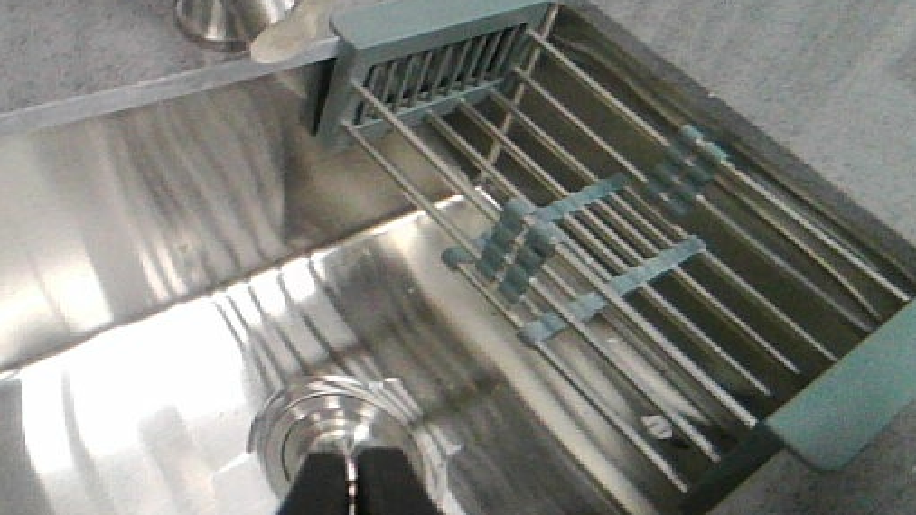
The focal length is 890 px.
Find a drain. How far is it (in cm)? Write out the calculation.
Location: (324, 414)
Endpoints: (249, 444), (416, 414)
Span in the image = √((416 − 249)² + (444 − 414)²) = 170 px
Real span ≈ 12.6 cm
Depth = focal length × real span / span in the image = 890 × 12.6 / 170 = 66.0 cm
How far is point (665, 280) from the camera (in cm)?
60.7
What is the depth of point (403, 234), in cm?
73.4
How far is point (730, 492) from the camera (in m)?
0.401
